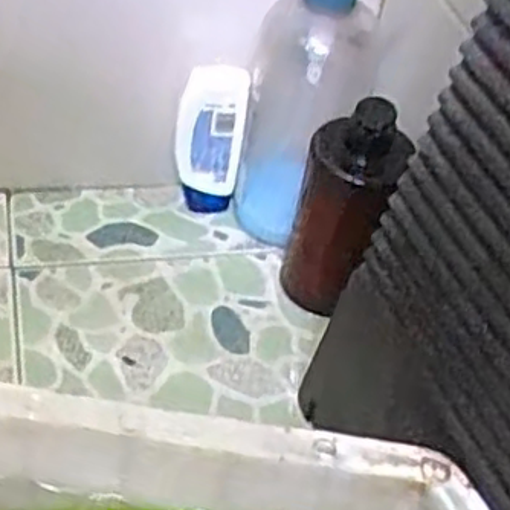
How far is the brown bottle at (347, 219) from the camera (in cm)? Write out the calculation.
Opposite edges: (385, 97), (289, 299)
Physical size ≈ 15.6 cm
Size in pixels = √((385 - 289)² + (299 - 97)²) = 224 px
Focal length ≈ 910 px
Depth = focal length × physical size / size in pixels = 910 × 15.6 / 224 = 63.4 cm
